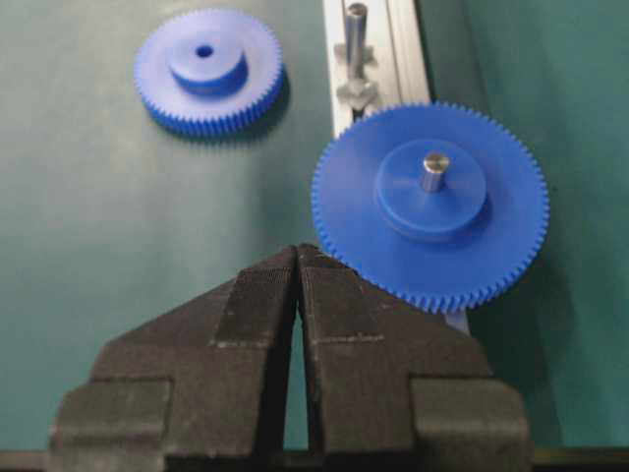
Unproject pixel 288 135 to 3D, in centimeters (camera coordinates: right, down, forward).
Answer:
(-1.4, -7.0, 41.0)

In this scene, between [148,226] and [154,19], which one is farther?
[154,19]

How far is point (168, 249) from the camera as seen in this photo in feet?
1.23

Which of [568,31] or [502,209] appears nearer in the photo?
[502,209]

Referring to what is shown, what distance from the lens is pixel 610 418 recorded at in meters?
0.32

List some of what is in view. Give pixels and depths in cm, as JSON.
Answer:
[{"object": "plain pin", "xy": [355, 30], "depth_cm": 35.6}, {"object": "rail", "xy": [409, 71], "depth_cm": 40.9}]

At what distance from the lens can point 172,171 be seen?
0.40 m

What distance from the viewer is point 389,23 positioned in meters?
0.43

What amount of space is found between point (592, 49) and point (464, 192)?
0.20 metres

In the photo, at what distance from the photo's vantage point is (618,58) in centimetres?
42.8

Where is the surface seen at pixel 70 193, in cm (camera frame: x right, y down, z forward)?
(-14.9, -3.2, 39.6)

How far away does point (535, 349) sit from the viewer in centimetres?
33.9

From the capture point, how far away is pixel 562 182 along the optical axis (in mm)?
385

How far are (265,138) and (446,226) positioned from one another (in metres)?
0.15

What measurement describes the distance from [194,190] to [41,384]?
140 millimetres

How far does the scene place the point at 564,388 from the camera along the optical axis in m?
0.33

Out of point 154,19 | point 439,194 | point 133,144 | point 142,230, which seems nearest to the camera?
point 439,194

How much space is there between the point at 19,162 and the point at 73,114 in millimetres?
47
